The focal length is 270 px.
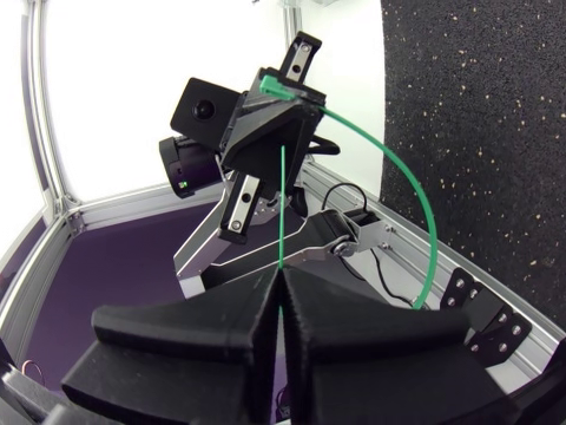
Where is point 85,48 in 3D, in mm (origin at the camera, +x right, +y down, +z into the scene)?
(-535, -430, 470)

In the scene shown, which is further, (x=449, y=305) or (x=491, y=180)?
(x=449, y=305)

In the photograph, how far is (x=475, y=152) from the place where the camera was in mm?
284

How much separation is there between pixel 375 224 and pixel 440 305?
191 mm

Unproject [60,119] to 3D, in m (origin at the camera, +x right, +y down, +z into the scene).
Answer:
(-0.624, -0.249, 0.524)

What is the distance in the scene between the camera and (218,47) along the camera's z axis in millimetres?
613

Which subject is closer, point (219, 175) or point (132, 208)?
point (219, 175)

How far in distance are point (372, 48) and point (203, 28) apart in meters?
0.452

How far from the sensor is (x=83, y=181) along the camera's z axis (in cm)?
62.4

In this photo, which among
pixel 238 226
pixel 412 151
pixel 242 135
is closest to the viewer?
pixel 242 135

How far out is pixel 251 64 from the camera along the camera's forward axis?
666 millimetres

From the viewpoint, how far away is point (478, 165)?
28.6 centimetres

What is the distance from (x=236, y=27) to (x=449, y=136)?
0.611 metres

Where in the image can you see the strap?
(432, 231)

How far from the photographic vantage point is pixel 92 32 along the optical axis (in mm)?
457

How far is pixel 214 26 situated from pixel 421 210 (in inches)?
26.53

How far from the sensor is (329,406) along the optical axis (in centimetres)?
3.2

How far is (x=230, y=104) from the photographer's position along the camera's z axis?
0.189 m
